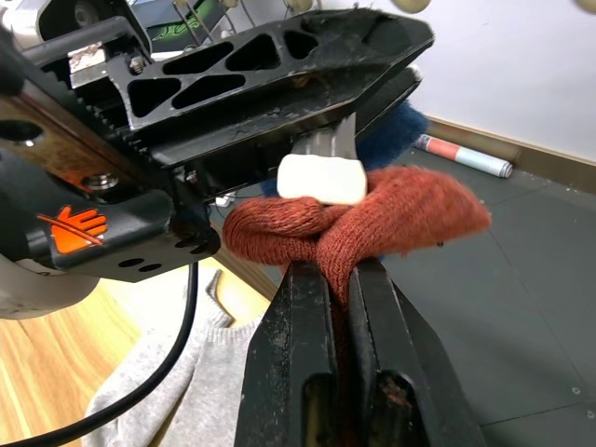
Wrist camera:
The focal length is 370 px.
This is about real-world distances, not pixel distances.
Prompt: What's the spatial distance between the spot at 18,254 and the spot at 426,323?
Response: approximately 10.0 centimeters

Prompt: Tell me the distance from the viewpoint to the spot at 92,169.
Response: approximately 7.2 centimeters

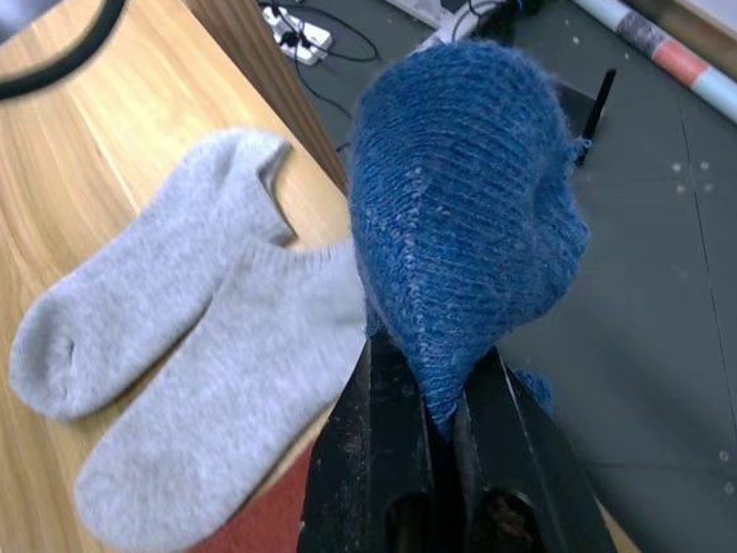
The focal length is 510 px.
Prompt: What's the spatial distance between the spot at 466,221 and the spot at 390,358?
Response: approximately 2.3 centimeters

Prompt: Tell me the distance from the viewpoint to the spot at 609,14.
Response: approximately 102.6 centimeters

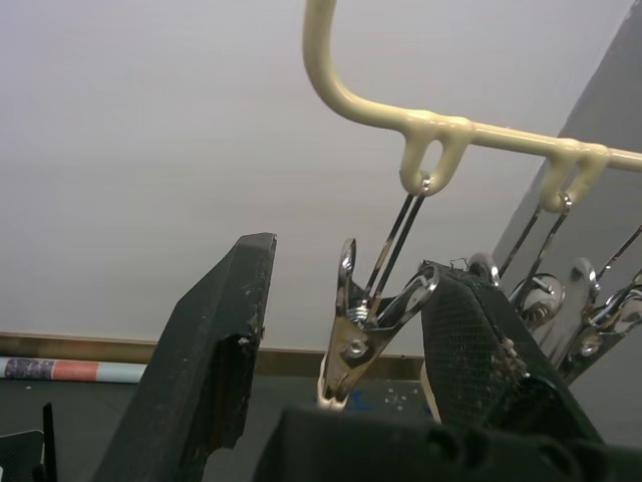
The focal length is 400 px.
Prompt: What's the spatial distance between the spot at 319,34 and the spot at 266,239?
Response: approximately 5.9 centimeters

Prompt: Tell me the distance from the viewpoint to the spot at 490,356.
Response: approximately 7.0 centimeters

